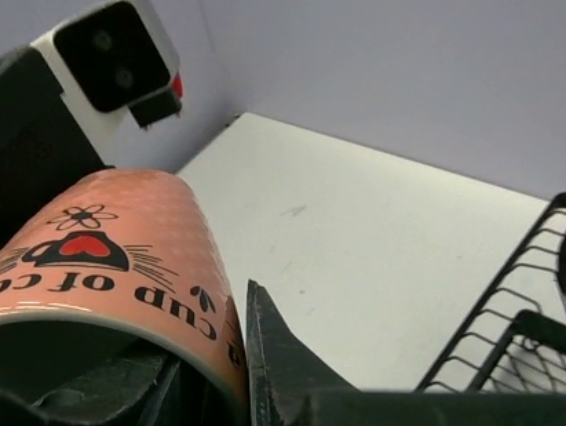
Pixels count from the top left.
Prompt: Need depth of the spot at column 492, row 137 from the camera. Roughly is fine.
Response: 0.76 m

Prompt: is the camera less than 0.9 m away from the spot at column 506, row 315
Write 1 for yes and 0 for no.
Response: 1

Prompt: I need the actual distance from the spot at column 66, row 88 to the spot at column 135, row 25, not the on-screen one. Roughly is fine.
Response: 0.04 m

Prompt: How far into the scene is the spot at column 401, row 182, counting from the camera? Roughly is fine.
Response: 0.85 m

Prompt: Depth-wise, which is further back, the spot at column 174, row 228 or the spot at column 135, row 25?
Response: the spot at column 135, row 25

